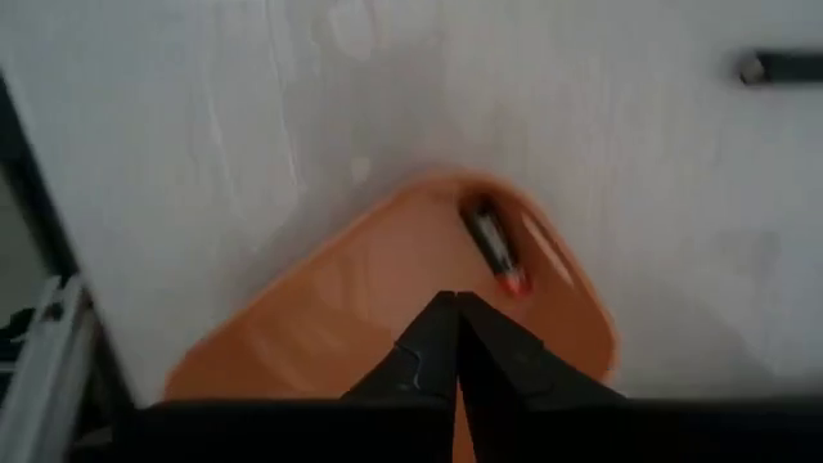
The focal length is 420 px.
1. What lateral offset do the fingertips have to make up to be aligned with the orange-red bin located at x=322, y=309?
Just about 0.056 m left.
2. Moving forward 0.1 m along where it's aimed, does the hand stay short of the orange-red bin located at x=322, y=309? Yes or no?
no
3. Wrist camera view: which way, up or down, to aim the gripper at the orange-red bin located at x=322, y=309?
Down, toward the orange-red bin located at x=322, y=309.
